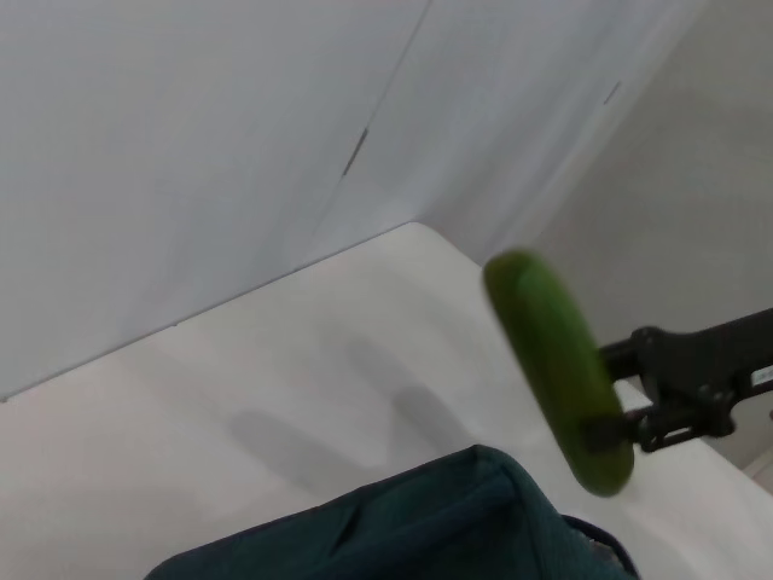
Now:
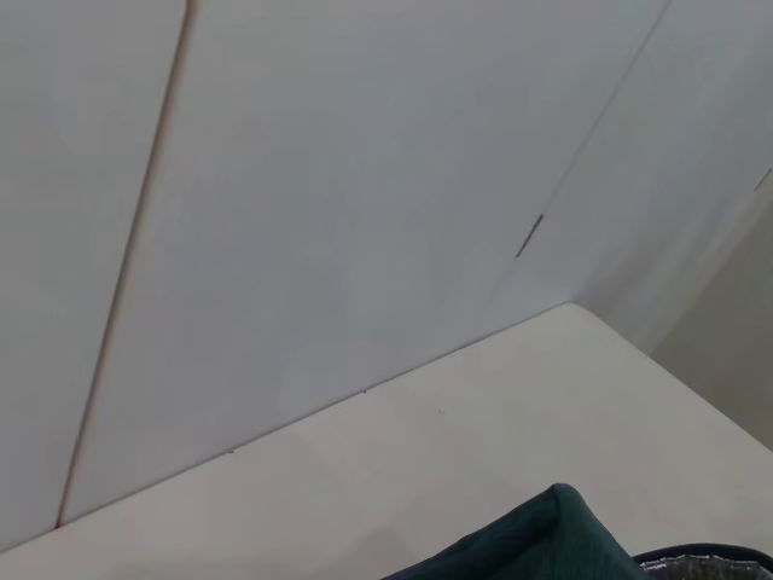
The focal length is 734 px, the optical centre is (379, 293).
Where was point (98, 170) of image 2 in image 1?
out of view
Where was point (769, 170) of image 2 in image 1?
[618, 83]
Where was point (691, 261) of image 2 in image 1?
[544, 176]
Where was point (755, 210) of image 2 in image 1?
[608, 124]
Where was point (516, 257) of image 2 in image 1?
[343, 176]
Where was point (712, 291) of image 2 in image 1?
[569, 204]
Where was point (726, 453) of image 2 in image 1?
hidden
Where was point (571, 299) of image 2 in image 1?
[415, 218]
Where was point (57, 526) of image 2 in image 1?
out of view
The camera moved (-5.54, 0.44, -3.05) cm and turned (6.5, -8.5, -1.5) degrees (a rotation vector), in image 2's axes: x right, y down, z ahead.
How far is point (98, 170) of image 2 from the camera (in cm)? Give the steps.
In image 1: out of view, so can't triangulate
Estimated depth ≈ 26.4 cm
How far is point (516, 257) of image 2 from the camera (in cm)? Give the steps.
In image 1: (343, 176)
Lens distortion: small
Without the rotation = (343, 176) rotated by (-6.5, 8.5, 1.5) degrees = (454, 261)
Shift in x = 454 - 516 = -62 px
Pixels from centre = 454 - 379 = 75 px
Depth = (focal length · move right - pixels from centre · move ahead) / shift = (734 · (-5.54) - 75 · (-3.05)) / (-62) = (-4066.36 - (-228.75)) / (-62) = -3837.61 / (-62) = 61.9 cm
